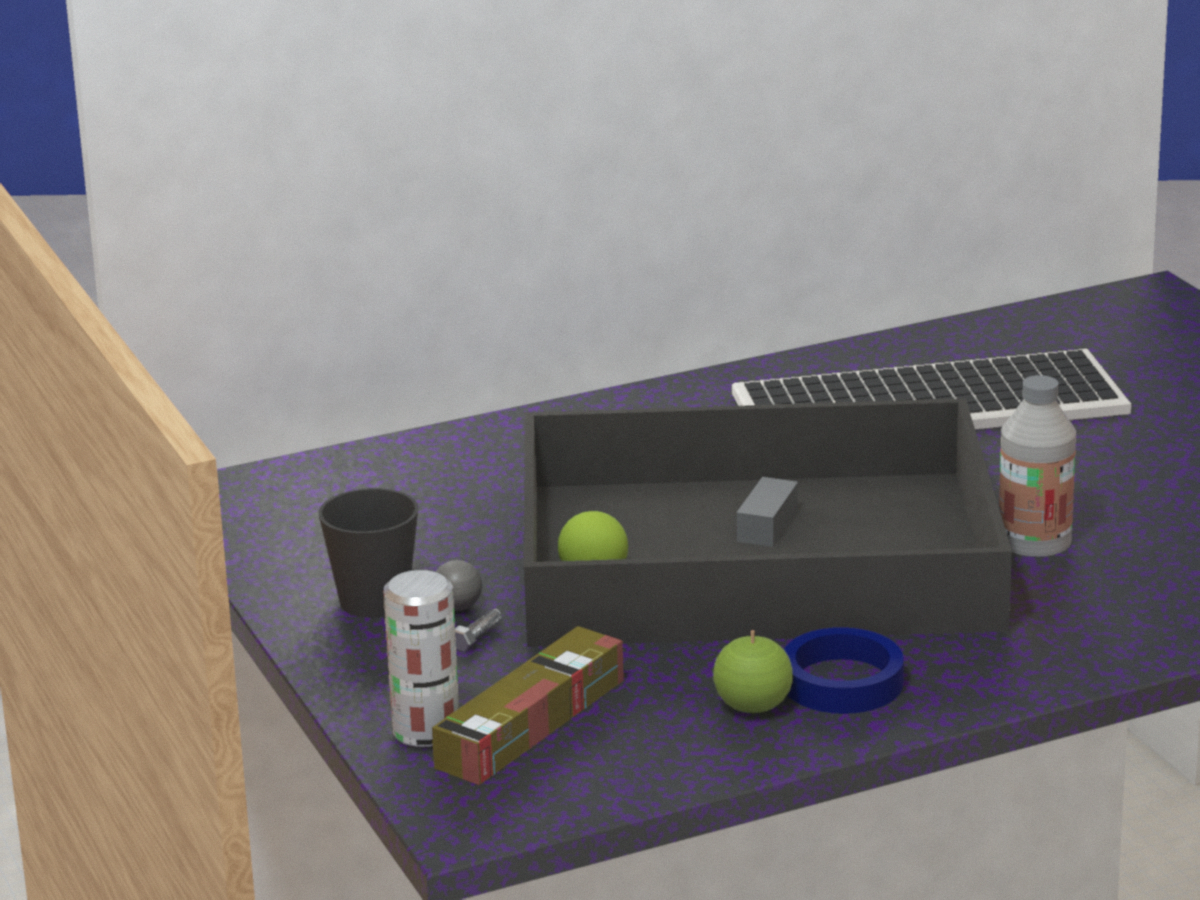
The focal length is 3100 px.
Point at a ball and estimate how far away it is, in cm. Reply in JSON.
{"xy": [462, 583], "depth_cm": 260.4}
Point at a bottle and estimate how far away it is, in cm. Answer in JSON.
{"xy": [1037, 472], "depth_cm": 265.5}
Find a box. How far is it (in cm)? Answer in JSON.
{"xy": [527, 705], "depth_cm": 240.8}
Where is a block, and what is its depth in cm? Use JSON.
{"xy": [767, 511], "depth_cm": 271.1}
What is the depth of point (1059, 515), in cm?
267.8
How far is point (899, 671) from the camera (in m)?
2.47
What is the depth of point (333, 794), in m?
3.14
